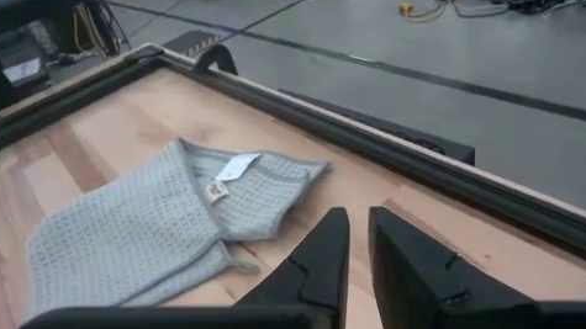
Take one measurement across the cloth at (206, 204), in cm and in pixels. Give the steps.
True span ≈ 27.7 cm
Endpoints: (30, 280), (307, 161)
Span in the image = √((307 - 30)² + (280 - 161)²) = 301 px
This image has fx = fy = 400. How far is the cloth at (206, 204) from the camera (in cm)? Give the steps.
Distance from the camera = focal length · true span / span in the image = 400 · 27.7 / 301 = 36.8 cm
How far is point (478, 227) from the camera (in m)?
0.314
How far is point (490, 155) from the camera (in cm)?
161.6
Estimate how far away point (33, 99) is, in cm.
71.2
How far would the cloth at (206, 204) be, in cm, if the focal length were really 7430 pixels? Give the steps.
Distance from the camera = focal length · true span / span in the image = 7430 · 27.7 / 301 = 683.8 cm
